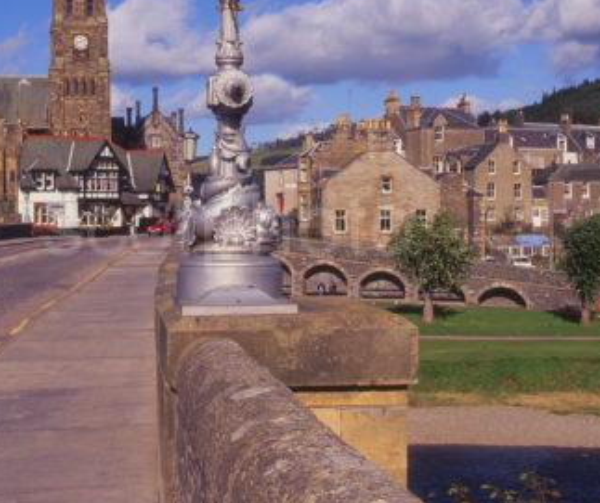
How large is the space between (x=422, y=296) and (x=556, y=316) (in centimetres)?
769

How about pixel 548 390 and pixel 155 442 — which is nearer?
pixel 155 442

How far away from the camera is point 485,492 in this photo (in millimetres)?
30969

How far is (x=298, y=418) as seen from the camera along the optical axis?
139 inches

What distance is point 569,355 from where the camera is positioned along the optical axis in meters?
48.0

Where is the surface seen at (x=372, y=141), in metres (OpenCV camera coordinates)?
(5.07, -7.74, 79.24)

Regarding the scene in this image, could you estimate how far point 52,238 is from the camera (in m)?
70.6

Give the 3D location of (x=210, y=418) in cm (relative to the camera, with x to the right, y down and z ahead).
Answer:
(-32, 60, 402)

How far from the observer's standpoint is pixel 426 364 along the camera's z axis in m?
46.5

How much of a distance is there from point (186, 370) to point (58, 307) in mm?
15801

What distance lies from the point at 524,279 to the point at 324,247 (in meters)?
12.6

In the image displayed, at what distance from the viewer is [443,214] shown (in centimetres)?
6480

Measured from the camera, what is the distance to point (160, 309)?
291 inches

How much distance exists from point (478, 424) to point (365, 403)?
3705 centimetres

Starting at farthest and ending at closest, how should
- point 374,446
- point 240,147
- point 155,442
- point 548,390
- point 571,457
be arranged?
point 548,390, point 571,457, point 155,442, point 240,147, point 374,446

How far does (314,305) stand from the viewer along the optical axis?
702 centimetres

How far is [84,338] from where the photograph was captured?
49.7 ft

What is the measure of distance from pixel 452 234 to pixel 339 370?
58.6 meters

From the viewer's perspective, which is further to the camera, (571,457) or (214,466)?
(571,457)

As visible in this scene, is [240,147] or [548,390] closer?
[240,147]

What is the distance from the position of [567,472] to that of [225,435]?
33506 mm

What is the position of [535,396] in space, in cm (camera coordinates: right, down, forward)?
(923, 569, 4467)

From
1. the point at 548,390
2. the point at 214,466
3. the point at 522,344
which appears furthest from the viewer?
the point at 522,344
